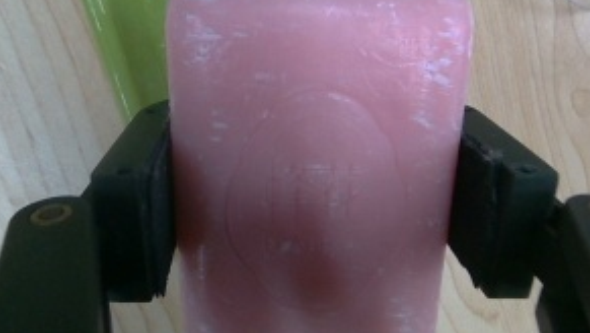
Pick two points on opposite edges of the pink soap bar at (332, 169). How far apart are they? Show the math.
True span ≈ 4.9 cm
Edge pixels: (173, 169), (453, 169)
Span in the image = 453 - 173 = 280 px
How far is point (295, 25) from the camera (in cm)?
6.8
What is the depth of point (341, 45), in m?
0.07
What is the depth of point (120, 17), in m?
0.11
